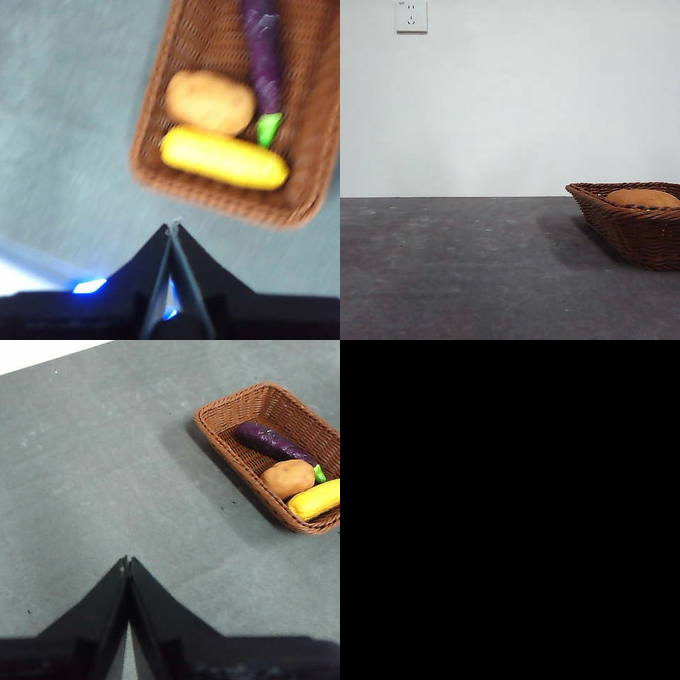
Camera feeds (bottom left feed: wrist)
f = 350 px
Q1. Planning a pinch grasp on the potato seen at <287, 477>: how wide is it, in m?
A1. 0.075 metres

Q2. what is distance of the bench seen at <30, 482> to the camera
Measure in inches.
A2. 24.2 inches

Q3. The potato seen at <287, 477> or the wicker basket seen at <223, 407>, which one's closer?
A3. the potato

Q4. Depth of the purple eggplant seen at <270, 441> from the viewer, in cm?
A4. 60.8 centimetres

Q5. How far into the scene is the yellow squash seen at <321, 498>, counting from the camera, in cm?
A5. 52.5 centimetres

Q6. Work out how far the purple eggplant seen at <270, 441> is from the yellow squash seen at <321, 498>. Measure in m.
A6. 0.134 metres

